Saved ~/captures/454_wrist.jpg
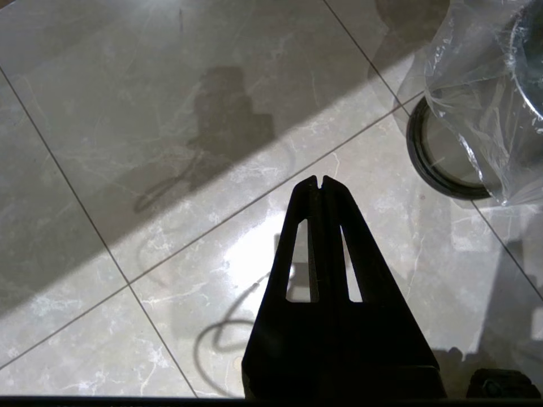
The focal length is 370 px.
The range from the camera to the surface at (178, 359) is 68.3 cm.
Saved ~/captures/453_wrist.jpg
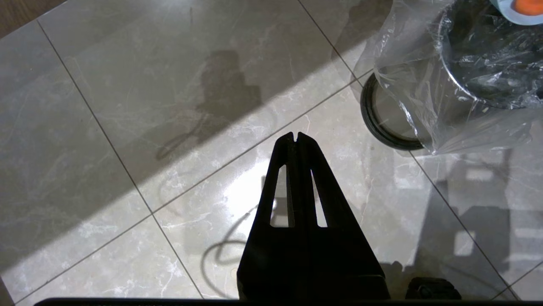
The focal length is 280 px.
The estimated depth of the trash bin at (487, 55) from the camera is 44.6 cm.
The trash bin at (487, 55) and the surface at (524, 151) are 42.4 cm apart.
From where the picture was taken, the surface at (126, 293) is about 63.8 cm away.
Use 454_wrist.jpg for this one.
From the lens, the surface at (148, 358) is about 68.6 cm away.
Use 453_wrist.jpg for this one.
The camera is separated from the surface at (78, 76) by 73.6 cm.
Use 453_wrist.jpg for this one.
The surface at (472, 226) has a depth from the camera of 68.9 cm.
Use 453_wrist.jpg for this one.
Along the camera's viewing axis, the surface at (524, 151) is 70.5 cm out.
